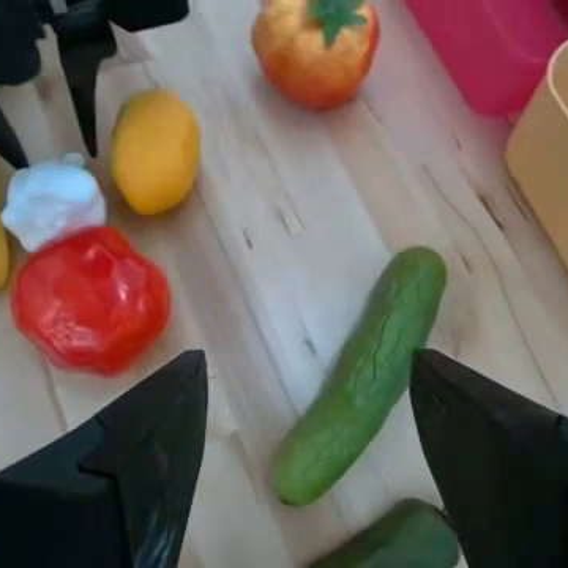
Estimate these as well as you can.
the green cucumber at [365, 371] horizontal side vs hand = right
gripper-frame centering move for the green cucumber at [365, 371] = right 0.04 m, then down 0.08 m
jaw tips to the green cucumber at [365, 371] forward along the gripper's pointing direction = 0.14 m
